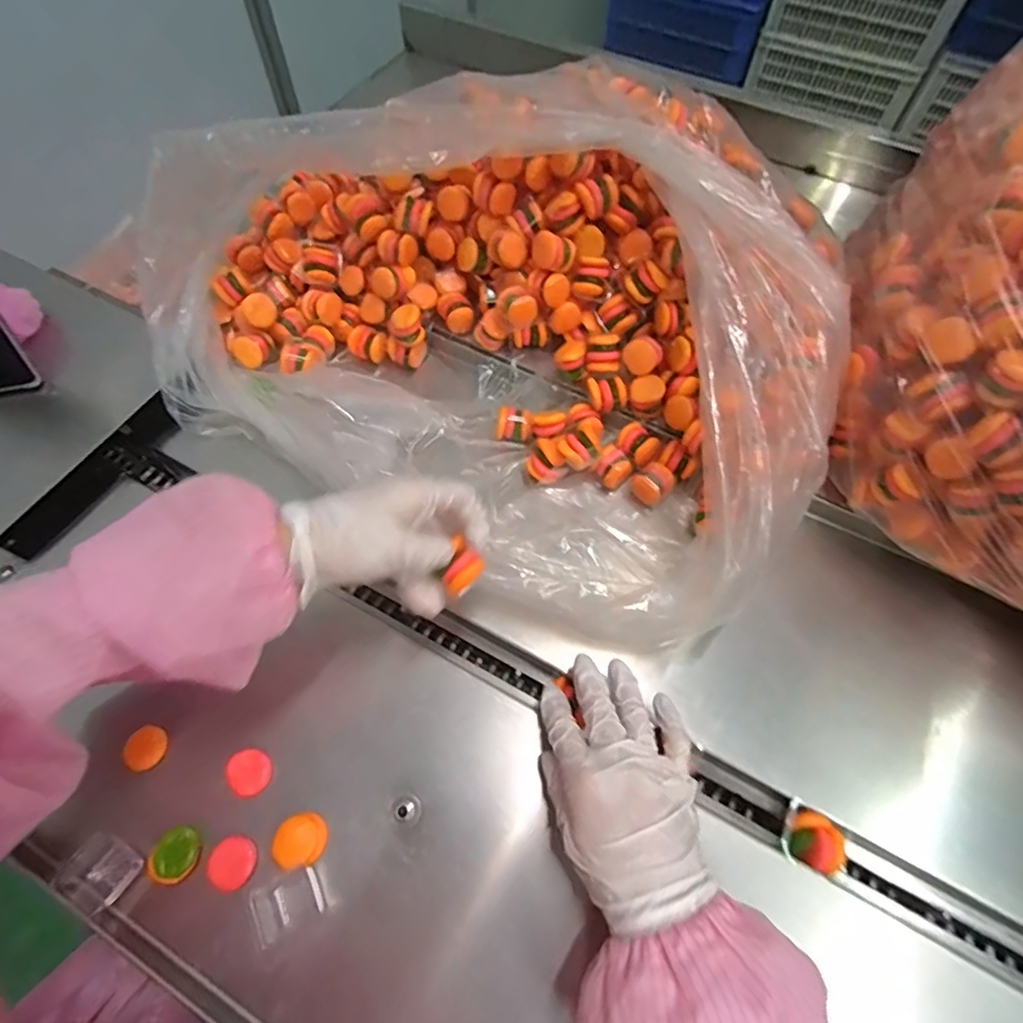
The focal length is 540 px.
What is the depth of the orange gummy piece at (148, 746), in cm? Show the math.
Edges: (145, 725), (145, 771)
Physical size ≈ 3.2 cm
Size in pixels = 771 − 725 = 46 px
Distance from the camera = focal length × physical size / size in pixels = 540 × 3.2 / 46 = 37.6 cm
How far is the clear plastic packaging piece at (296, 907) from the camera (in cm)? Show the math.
Edges: (253, 923), (327, 886)
Physical size ≈ 5.1 cm
Size in pixels = √((327 − 253)² + (923 − 886)²) = 83 px
Distance from the camera = focal length × physical size / size in pixels = 540 × 5.1 / 83 = 33.2 cm
